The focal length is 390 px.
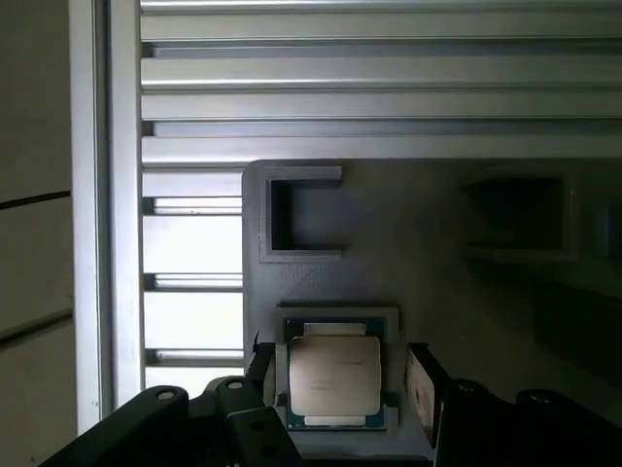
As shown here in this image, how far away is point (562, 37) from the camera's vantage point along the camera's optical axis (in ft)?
0.626

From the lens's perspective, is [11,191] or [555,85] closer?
[555,85]

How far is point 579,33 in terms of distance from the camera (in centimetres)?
19.1

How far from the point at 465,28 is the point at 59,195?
110.6cm

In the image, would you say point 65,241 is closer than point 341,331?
No

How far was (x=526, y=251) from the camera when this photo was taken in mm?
153

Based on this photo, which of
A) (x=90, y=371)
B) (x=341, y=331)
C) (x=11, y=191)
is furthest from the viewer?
(x=11, y=191)

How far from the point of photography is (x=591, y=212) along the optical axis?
0.616 feet

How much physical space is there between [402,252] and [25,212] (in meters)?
1.170

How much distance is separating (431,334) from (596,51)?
0.538ft

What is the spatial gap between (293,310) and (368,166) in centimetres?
7.9

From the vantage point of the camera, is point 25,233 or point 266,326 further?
point 25,233

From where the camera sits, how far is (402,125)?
0.639ft

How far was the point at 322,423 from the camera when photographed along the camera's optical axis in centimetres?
18.1

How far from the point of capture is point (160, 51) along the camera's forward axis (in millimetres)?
196

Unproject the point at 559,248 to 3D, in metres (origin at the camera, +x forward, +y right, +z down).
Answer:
(0.152, 0.099, 0.004)

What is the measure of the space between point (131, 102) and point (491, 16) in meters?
0.188

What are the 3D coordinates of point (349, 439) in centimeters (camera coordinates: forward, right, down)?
(19.3, 1.9, 10.2)

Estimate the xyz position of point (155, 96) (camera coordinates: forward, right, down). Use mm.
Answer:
(196, -81, -73)

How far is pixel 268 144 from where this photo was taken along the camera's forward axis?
195 millimetres

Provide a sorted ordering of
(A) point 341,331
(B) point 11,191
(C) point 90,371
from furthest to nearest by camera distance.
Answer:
1. (B) point 11,191
2. (C) point 90,371
3. (A) point 341,331

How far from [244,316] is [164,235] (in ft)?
0.193

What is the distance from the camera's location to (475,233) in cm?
18.9
